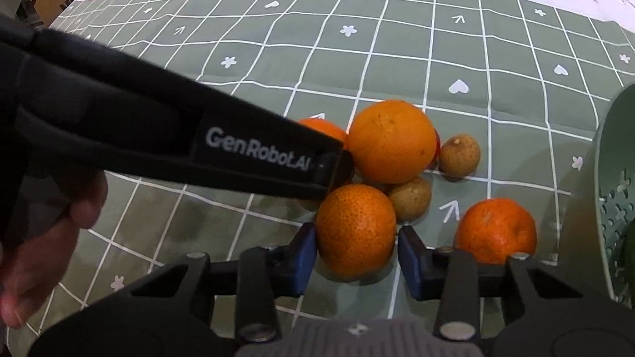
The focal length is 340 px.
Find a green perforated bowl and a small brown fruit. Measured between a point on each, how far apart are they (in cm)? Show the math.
Green perforated bowl: at (622, 173), depth ~ 18.3 cm
Small brown fruit: at (458, 155), depth ~ 19.1 cm
Difference in the image plane ~ 12.5 cm
Depth difference = 19.1 - 18.3 = 0.8 cm
Total distance = sqrt(difference in the image plane**2 + depth difference**2) = sqrt(12.5**2 + 0.8**2) = 12.5 cm
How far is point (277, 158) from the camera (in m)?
0.079
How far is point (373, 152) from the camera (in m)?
0.157
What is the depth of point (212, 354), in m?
0.048
